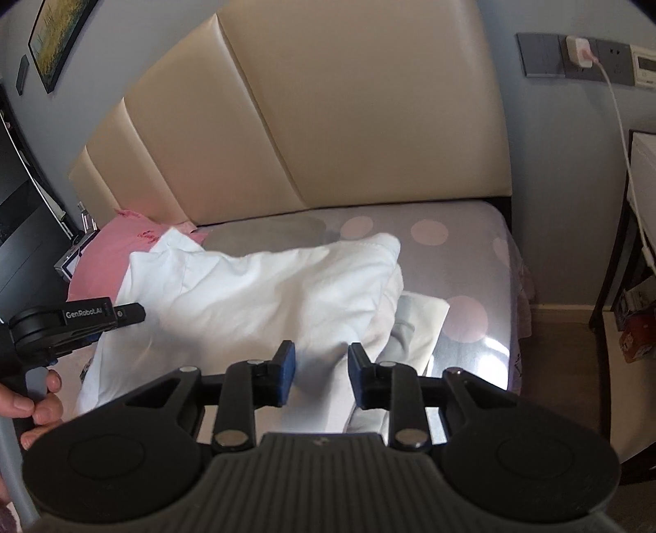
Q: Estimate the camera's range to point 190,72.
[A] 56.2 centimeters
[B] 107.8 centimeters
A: A
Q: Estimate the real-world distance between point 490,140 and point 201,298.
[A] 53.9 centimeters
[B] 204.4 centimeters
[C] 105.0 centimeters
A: A
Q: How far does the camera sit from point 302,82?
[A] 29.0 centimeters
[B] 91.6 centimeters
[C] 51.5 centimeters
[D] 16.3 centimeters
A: C
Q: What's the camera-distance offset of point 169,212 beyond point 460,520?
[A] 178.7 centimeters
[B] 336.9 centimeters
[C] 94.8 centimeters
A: C
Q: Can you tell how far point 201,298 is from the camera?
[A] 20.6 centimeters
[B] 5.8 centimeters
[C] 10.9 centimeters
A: A
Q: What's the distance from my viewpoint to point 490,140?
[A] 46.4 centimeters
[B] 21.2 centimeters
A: A
